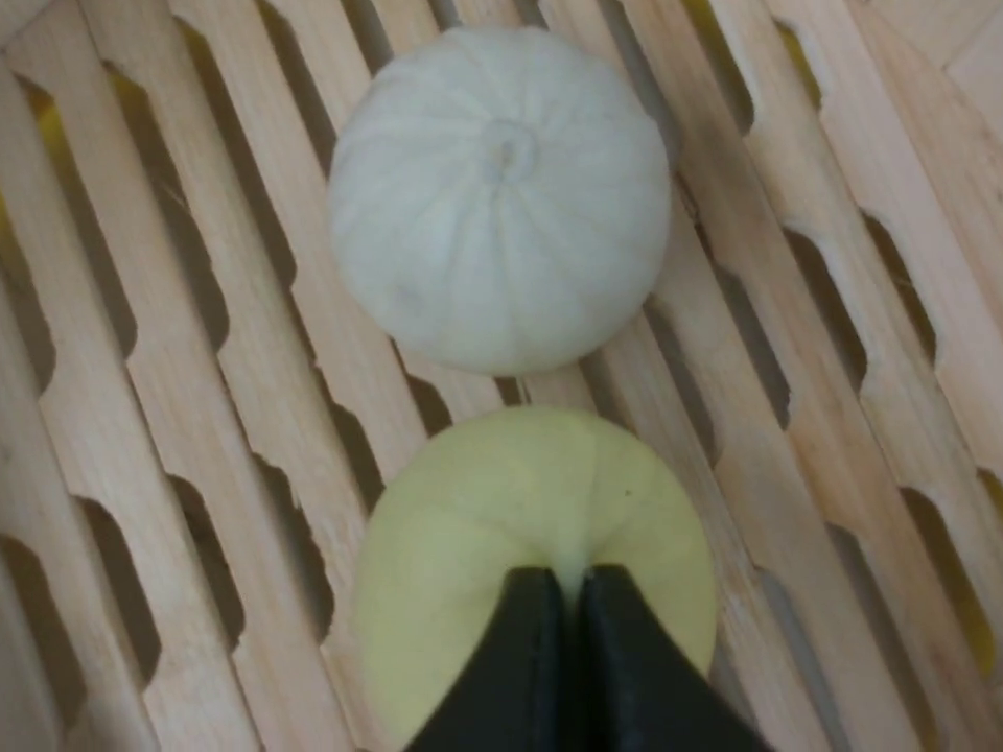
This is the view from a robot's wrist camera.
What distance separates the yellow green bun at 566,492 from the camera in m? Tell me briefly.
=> From where the picture was taken, the yellow green bun at 566,492 is about 0.123m away.
